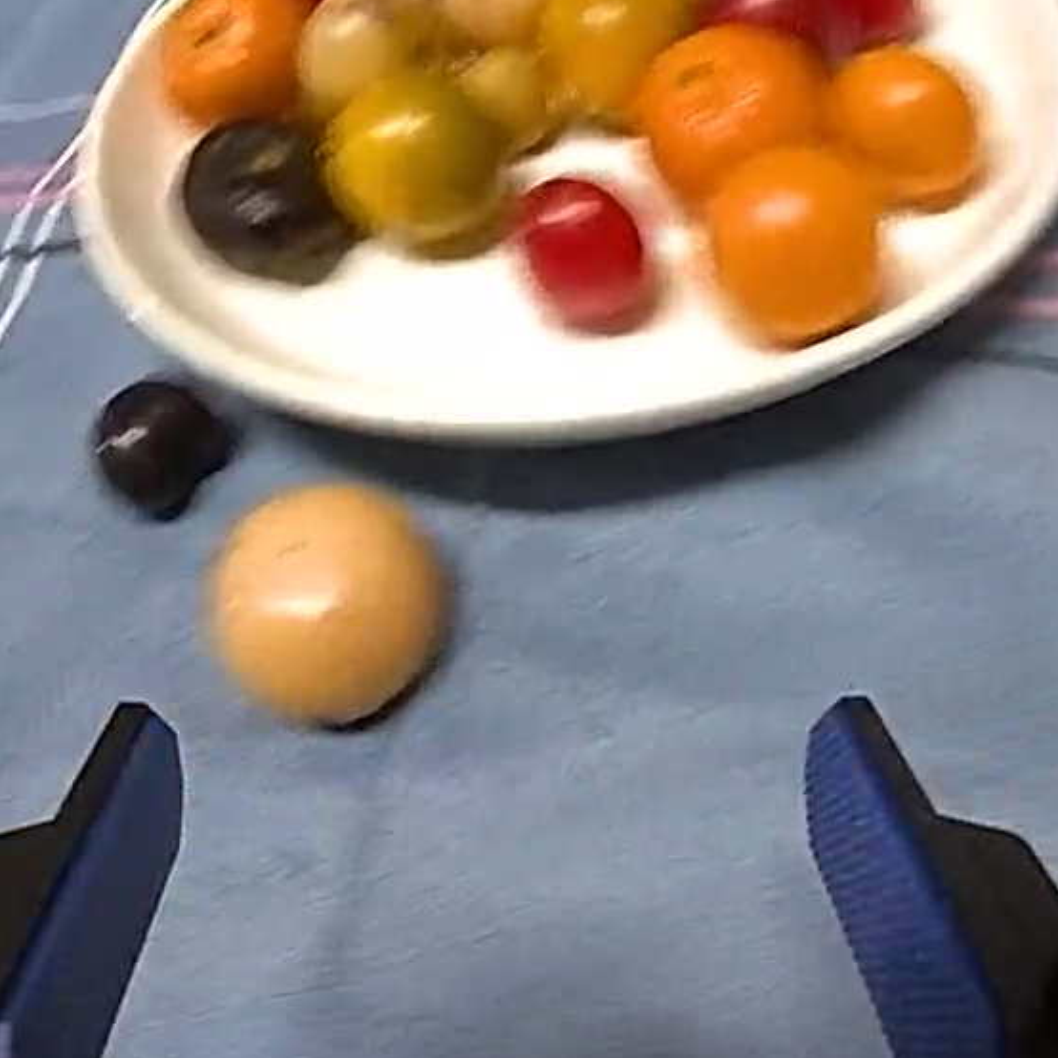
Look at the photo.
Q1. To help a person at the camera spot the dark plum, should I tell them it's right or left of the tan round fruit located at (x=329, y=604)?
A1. left

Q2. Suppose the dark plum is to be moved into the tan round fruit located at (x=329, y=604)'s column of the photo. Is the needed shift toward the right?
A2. yes

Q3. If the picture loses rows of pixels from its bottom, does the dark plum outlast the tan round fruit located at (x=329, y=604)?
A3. yes

